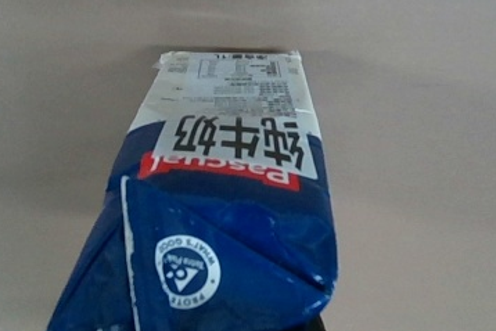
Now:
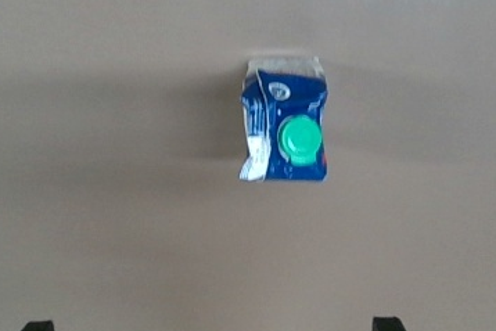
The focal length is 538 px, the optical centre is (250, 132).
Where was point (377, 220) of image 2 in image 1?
[377, 314]
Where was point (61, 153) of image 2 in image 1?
out of view
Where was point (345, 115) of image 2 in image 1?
[336, 156]
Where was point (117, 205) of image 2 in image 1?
out of view
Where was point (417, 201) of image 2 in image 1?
[443, 288]
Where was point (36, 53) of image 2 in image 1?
out of view
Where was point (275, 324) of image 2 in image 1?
out of view
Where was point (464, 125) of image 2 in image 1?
out of view
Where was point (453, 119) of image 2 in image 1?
out of view
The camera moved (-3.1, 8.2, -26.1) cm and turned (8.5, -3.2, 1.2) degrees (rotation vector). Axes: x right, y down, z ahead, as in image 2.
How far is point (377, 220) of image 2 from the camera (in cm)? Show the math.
In image 1: (377, 314)
Lens distortion: small
Without the rotation = (377, 314) rotated by (-8.5, 3.2, -1.2) degrees = (424, 409)
Shift in y = 409 - 220 = 189 px
Pixels from centre = 409 - 132 = 277 px
Depth = (focal length · move down - pixels from centre · move ahead) / shift = (538 · 8.2 - 277 · (-26.1)) / 189 = (4411.6 - (-7229.7)) / 189 = 11641.3 / 189 = 61.6 cm
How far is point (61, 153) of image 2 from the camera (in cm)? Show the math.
In image 1: out of view, so can't triangulate
Depth by eye ≈ 61.8 cm
